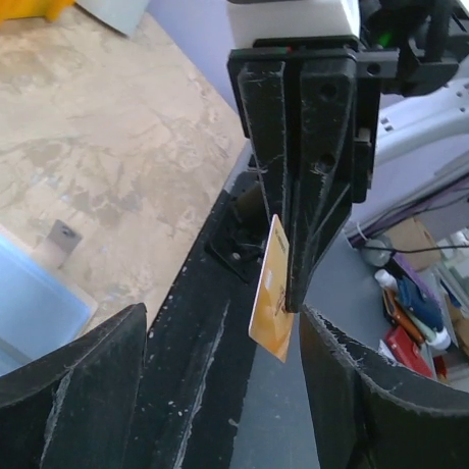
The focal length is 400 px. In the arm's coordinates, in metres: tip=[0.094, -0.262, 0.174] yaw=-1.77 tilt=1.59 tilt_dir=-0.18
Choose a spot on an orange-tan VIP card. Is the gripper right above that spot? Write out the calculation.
Orange-tan VIP card: at (271, 323)
Spot straight below the gripper: (35, 425)
Error right in the picture ≈ 0.038 m
Error up in the picture ≈ 0.016 m
Picture right, in the arm's axes = (cos(yaw), sin(yaw)) = (cos(-1.77), sin(-1.77)) = (-0.198, -0.980)
Picture up, in the arm's axes = (-sin(yaw), cos(yaw)) = (0.980, -0.198)
Move = error right × picture right + error up × picture up = 0.038 × (-0.198, -0.980) + 0.016 × (0.980, -0.198) = (0.008, -0.040) m
Target = tip + move = (0.094, -0.262) + (0.008, -0.040) = (0.102, -0.302) m
Length of the move = √(0.008² + (-0.040)²) = 0.041 m
Lined up (within 0.02 m)? 0.041 ≥ 0.02, so no
